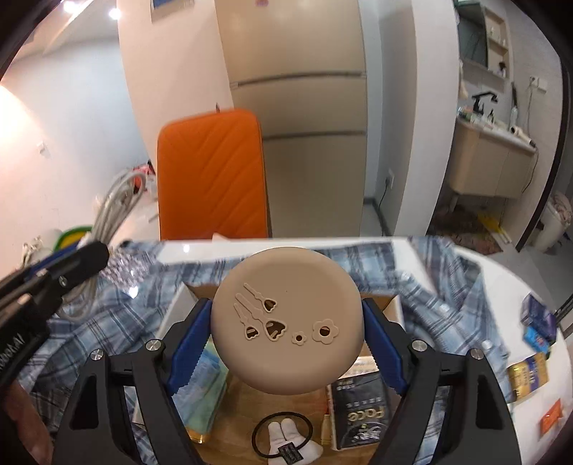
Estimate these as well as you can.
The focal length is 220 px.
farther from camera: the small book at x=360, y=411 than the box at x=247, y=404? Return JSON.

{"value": false}

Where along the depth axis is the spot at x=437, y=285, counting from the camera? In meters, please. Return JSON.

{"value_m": 0.242}

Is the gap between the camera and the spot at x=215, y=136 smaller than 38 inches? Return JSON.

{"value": true}

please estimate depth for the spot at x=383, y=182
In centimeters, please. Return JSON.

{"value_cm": 130.0}

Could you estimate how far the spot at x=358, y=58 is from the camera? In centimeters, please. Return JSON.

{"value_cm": 55.6}

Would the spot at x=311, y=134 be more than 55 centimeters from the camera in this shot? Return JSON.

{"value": true}

